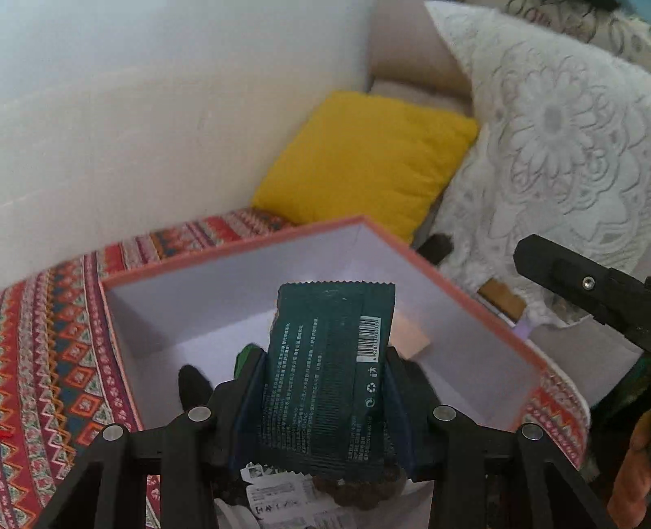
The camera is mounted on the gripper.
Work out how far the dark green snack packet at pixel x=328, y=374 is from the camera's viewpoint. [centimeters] 9.5 cm
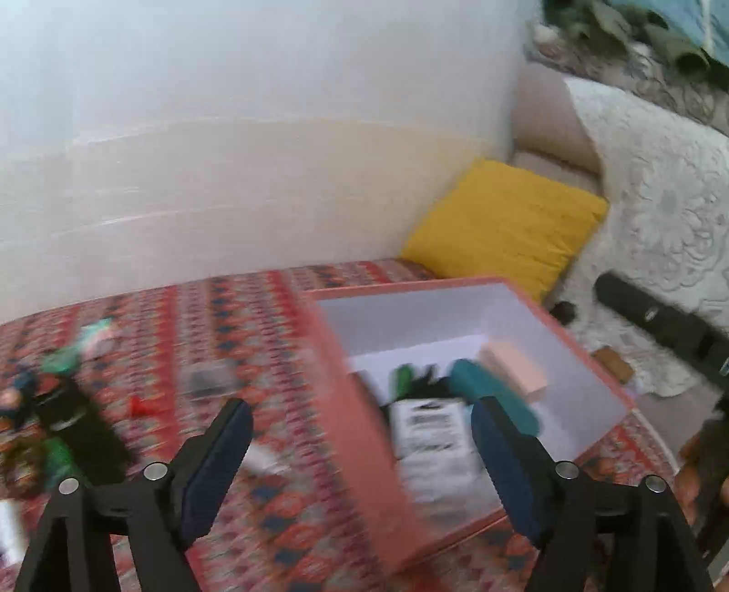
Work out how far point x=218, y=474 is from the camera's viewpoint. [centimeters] 7.4 cm
